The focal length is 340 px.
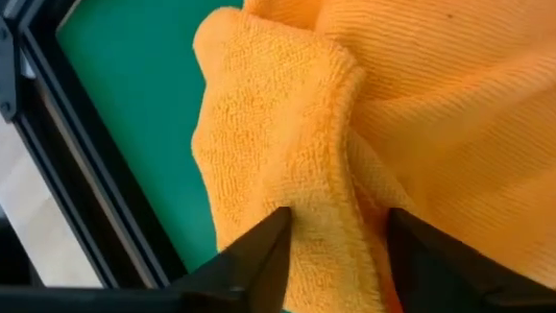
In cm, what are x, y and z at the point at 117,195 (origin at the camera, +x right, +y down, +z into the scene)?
(-12.1, 3.0, 26.1)

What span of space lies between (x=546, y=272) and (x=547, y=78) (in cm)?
6.6

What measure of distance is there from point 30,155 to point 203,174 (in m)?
0.254

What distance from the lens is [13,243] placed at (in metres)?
0.362

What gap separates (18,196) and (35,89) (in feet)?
0.372

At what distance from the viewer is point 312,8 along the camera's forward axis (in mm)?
131

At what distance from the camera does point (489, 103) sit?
0.111 m

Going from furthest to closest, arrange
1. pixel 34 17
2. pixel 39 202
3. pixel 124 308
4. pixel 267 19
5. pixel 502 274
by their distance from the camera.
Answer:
pixel 39 202 > pixel 34 17 > pixel 267 19 > pixel 502 274 > pixel 124 308

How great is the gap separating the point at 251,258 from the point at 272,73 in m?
0.073

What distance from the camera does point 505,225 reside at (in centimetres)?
11.5

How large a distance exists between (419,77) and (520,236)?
0.218 feet

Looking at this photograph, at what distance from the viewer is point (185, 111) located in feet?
0.783

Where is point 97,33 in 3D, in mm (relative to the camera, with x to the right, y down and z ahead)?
(-136, -92, 264)

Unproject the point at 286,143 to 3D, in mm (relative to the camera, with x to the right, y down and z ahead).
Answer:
(3, -4, 110)

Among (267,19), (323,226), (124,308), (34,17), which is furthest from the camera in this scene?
(34,17)

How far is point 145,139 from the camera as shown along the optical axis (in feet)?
0.853

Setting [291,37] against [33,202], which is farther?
[33,202]

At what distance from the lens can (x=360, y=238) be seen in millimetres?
95

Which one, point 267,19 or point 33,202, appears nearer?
point 267,19

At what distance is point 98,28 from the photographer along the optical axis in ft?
0.861

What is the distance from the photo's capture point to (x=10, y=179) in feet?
1.096

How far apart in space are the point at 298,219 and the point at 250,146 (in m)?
0.038

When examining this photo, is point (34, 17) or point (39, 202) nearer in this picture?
point (34, 17)
